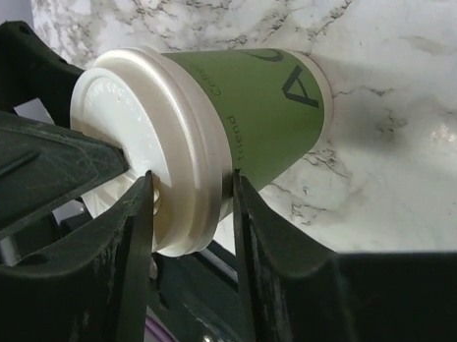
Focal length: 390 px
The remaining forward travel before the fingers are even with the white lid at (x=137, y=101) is two centimetres.
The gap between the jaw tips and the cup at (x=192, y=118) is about three centimetres.
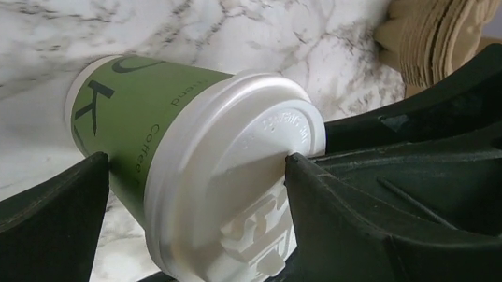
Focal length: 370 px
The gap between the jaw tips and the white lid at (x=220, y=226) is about three centimetres.
